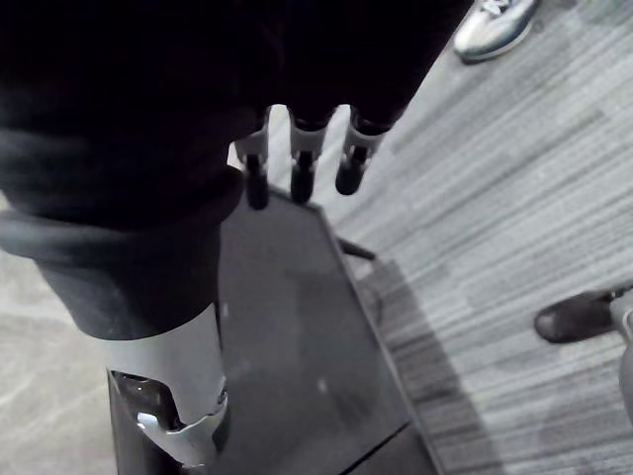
Of the surface at (116, 289) and the surface at (537, 32), the one with the larger depth is the surface at (537, 32).
From the surface at (403, 201) to the surface at (49, 456) it is 69.1 centimeters.
The depth of the surface at (226, 351) minus the depth of the surface at (49, 456) comes out to 11.3 centimeters.
Of the pair the surface at (482, 394) and the surface at (403, 201), the one farther out is the surface at (403, 201).
The distance between the lens and the surface at (205, 254) is 6.4 centimeters.
